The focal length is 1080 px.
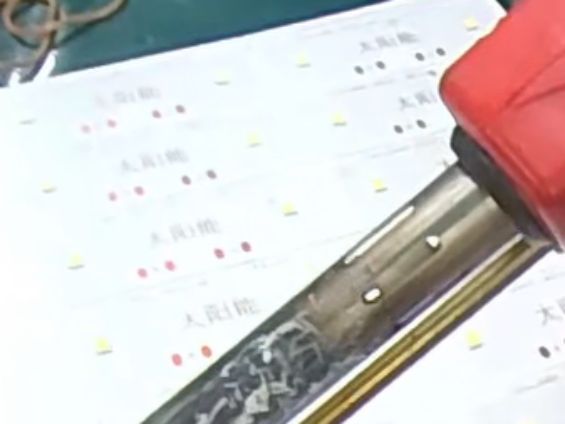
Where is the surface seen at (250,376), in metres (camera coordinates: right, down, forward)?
(-0.004, 0.022, 0.144)

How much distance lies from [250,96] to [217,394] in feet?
0.419

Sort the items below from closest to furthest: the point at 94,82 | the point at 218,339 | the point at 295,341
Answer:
the point at 295,341, the point at 218,339, the point at 94,82

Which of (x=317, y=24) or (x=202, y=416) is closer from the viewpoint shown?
(x=202, y=416)

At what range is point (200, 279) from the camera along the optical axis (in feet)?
0.733

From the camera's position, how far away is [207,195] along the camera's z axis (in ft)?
0.788

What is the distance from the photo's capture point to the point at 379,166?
0.250m

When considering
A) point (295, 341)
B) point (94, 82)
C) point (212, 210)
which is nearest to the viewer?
point (295, 341)

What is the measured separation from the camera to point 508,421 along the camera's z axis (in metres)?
0.203

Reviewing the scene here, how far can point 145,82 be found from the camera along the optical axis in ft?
0.861

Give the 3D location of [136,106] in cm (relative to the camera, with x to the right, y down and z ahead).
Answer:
(-3.5, -2.5, 25.8)

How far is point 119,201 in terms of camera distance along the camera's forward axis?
238mm

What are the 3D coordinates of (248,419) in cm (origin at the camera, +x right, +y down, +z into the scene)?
(-0.4, 2.8, 14.5)

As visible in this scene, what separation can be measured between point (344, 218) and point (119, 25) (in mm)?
112

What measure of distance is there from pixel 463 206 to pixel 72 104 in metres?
0.139

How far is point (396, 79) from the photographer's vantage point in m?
0.269

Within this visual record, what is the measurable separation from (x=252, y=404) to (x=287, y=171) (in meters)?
0.108

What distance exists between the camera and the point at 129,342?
0.697ft

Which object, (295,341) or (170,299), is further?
(170,299)

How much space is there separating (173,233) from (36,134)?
0.141ft

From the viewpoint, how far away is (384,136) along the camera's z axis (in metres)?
0.257

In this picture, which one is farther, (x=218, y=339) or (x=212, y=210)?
(x=212, y=210)

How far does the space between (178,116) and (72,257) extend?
0.049m
